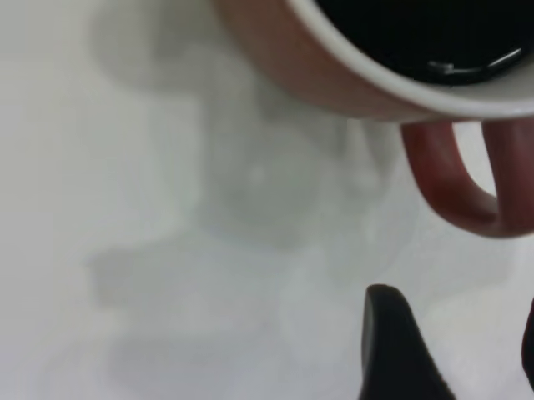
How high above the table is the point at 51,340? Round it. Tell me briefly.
It's 0 cm up.
